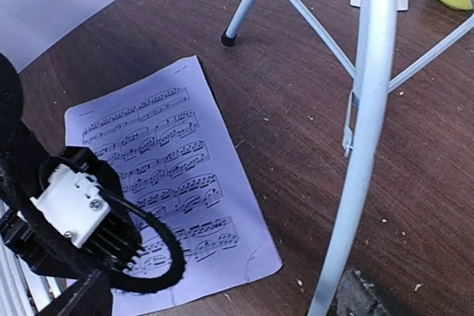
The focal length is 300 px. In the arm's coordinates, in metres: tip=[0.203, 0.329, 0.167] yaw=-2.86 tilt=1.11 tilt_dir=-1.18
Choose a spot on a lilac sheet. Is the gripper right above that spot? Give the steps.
Lilac sheet: pixel (187, 146)
Going straight down, the gripper lands at: (267, 313)
Gap right in the image: about -0.072 m
Gap up in the image: about 0.174 m
Image right, in the arm's axes = (cos(yaw), sin(yaw)) = (cos(-2.86), sin(-2.86)) = (-0.961, -0.278)
Image up, in the arm's axes = (-sin(yaw), cos(yaw)) = (0.278, -0.961)
Move = gap right * image right + gap up * image up = -0.072 * (-0.961, -0.278) + 0.174 * (0.278, -0.961) = (0.118, -0.147) m
New position = tip + move = (0.203, 0.329) + (0.118, -0.147) = (0.321, 0.182) m
Length of the move = sqrt(0.118^2 + (-0.147)^2) = 0.189 m
Lined up (within 0.02 m)? 0.189 >= 0.02, so no
